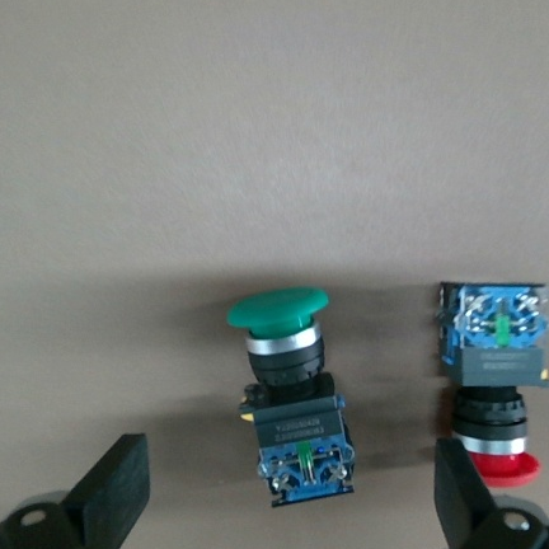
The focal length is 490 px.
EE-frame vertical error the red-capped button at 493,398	6 mm up
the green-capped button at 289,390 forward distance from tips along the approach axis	28 mm
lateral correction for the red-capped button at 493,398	right
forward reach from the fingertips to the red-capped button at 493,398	31 mm
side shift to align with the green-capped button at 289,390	4 mm to the left
